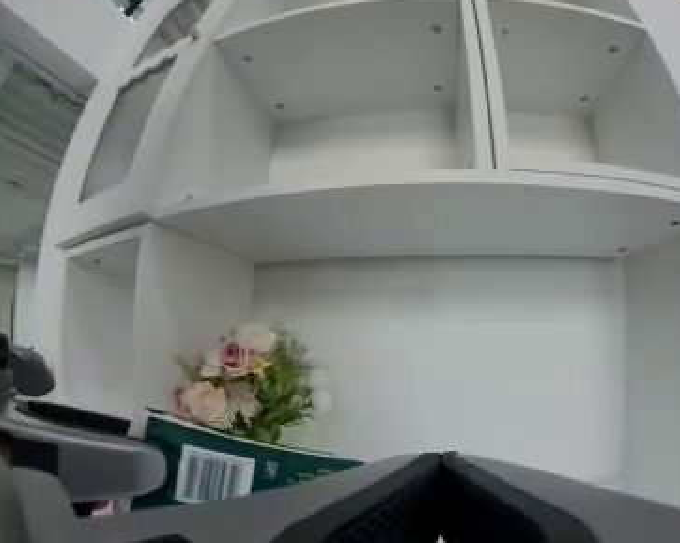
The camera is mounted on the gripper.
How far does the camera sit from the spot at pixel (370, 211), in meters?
0.319
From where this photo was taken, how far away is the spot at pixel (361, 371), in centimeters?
46.0
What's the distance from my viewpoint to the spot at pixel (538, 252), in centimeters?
38.3
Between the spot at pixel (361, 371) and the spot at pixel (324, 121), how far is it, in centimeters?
50.9
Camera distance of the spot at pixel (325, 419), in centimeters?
46.3
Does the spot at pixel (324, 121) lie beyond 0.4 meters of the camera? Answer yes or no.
yes
